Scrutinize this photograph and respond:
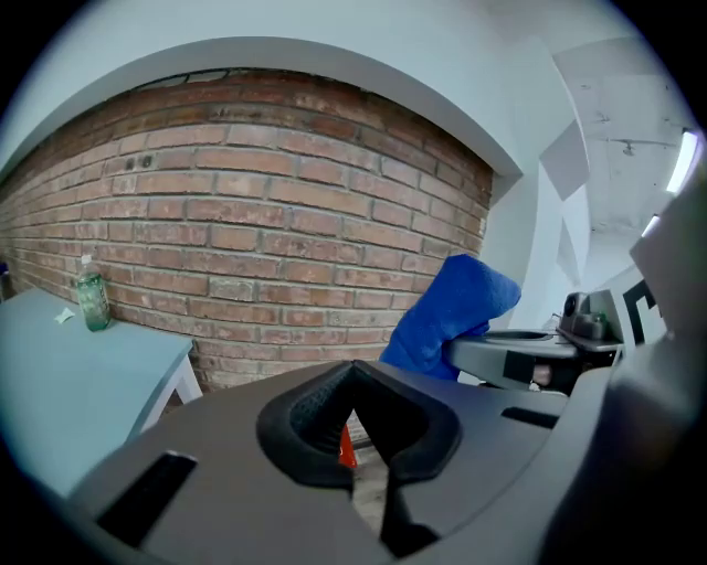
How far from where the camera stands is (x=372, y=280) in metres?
0.451

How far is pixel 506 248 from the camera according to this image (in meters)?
0.471

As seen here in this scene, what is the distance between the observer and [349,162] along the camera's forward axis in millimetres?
347

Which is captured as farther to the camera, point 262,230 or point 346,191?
point 346,191

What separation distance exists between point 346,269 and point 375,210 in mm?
168

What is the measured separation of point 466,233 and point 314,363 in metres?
0.673

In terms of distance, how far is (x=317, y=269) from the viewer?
15.54 inches

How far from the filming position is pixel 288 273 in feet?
1.231

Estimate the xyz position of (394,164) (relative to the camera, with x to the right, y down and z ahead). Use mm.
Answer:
(104, -307, 380)

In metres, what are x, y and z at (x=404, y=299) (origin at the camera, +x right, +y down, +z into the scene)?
(0.154, 0.057, 0.507)

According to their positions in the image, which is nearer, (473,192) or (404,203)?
(404,203)

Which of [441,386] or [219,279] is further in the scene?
[219,279]

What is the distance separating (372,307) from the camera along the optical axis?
47.4cm

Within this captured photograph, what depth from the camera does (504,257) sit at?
18.94 inches

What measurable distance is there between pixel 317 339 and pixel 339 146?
1.640 ft

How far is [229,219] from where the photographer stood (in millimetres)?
300

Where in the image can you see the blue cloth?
(451, 316)

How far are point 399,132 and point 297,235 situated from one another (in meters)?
0.390
